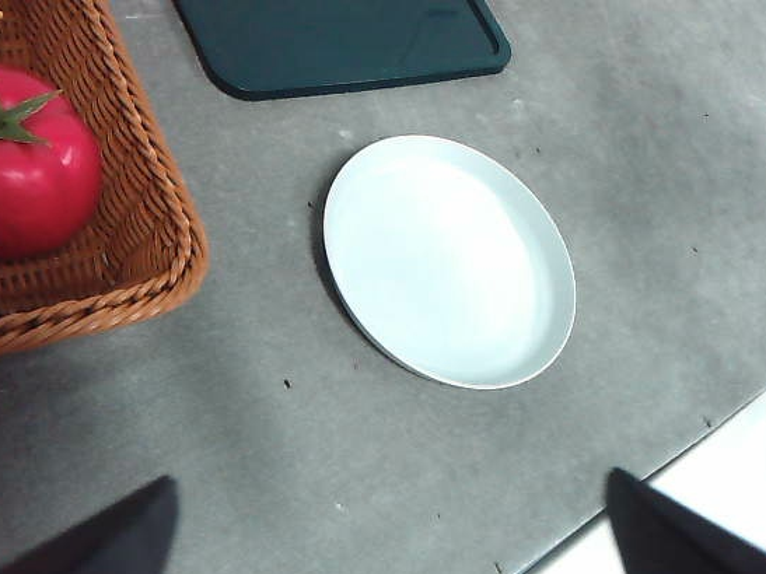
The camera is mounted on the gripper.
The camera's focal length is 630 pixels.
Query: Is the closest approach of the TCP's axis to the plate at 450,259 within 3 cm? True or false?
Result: False
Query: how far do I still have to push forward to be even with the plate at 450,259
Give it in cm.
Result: 32.0 cm
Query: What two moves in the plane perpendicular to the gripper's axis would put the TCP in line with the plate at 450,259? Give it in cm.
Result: Right by 3.7 cm, down by 3.2 cm
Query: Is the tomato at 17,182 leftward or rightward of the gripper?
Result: Left
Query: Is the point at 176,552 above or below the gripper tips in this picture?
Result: Below
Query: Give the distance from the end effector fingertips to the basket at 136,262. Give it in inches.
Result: 9.4 in
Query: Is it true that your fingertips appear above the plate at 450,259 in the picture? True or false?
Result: False
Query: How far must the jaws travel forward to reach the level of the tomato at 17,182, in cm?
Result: 15.5 cm
